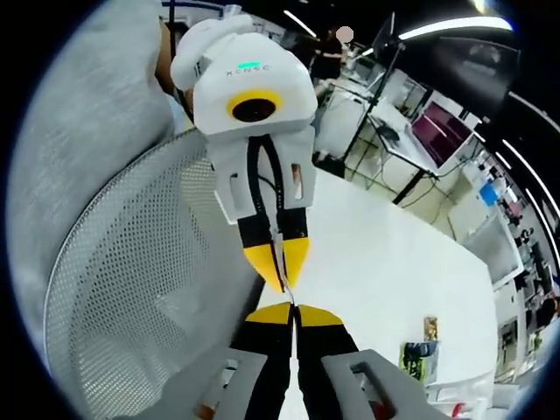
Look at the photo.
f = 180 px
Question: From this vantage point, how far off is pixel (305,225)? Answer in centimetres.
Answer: 13.3 centimeters

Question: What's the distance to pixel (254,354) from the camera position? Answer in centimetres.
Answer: 5.3 centimeters

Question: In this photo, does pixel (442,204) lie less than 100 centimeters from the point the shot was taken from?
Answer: nope

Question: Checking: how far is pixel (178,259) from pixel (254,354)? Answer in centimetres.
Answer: 14.7 centimeters

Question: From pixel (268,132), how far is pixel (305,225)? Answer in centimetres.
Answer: 7.0 centimeters

